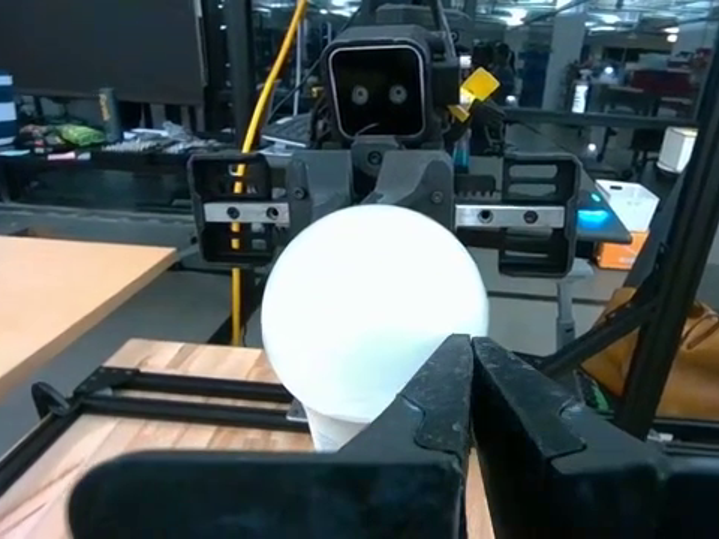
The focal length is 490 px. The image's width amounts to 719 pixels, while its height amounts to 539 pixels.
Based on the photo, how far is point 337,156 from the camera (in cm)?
21.1

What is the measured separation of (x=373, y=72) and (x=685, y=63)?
411.2 cm

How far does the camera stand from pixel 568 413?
64 mm

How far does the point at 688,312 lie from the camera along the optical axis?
49.8 cm

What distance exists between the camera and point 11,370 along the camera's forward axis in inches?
26.01

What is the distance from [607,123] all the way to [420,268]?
12.634ft

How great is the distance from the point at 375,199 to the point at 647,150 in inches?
162.25

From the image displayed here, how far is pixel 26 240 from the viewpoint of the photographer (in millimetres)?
1075

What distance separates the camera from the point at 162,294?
2.527 metres

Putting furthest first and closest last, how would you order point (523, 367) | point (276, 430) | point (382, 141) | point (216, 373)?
point (216, 373) > point (276, 430) > point (382, 141) > point (523, 367)

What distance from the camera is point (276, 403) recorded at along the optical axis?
69.5 cm

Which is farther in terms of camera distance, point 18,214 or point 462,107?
point 18,214

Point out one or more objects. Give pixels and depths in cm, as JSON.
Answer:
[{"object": "globe", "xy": [369, 300], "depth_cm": 12.2}]

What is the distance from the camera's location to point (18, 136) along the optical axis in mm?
2025

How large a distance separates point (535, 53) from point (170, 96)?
2511mm

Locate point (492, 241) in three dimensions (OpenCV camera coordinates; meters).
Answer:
(0.062, -0.013, 0.222)

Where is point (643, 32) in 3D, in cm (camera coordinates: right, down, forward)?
(203.1, -170.4, 326.2)

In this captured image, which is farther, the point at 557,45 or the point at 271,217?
the point at 557,45
